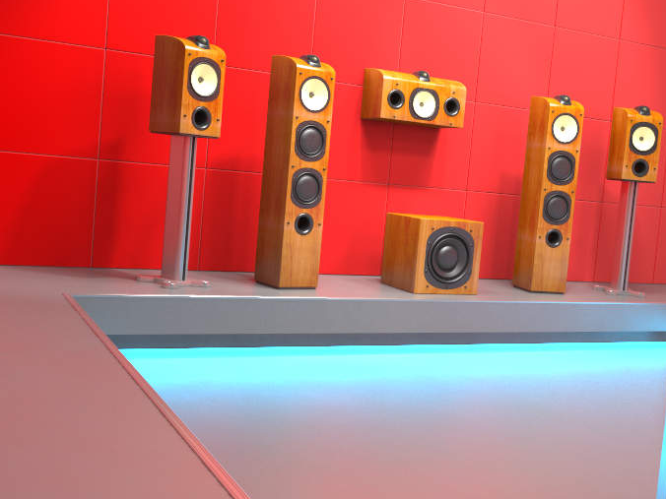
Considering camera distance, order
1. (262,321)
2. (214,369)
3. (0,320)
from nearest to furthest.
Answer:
1. (0,320)
2. (214,369)
3. (262,321)

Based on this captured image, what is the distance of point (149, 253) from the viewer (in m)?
4.22

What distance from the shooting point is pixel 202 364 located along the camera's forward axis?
3448mm

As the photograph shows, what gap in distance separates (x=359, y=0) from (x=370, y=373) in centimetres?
204

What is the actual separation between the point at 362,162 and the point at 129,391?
275 centimetres

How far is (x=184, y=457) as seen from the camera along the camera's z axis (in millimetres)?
1626

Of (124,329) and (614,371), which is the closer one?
(124,329)

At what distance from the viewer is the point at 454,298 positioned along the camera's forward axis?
4071 mm

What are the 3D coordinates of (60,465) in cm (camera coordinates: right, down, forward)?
(-47, 37, 154)

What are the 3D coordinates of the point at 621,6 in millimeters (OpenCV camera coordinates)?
(1751, -1481, 5192)

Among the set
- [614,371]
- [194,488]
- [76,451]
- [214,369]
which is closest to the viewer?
[194,488]

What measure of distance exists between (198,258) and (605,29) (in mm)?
2807

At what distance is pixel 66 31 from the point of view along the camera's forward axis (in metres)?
3.95

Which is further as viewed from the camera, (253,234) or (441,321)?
(253,234)

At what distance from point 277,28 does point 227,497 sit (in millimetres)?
3257

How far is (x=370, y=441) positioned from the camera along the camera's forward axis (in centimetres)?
262

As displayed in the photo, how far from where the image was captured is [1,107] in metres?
3.88

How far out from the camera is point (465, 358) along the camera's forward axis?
3946mm

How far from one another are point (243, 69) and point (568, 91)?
201cm

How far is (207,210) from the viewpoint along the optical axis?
4305 mm

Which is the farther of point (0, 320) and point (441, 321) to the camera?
point (441, 321)

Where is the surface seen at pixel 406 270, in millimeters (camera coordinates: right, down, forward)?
(354, 100, 4195)

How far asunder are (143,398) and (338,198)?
2.69 meters
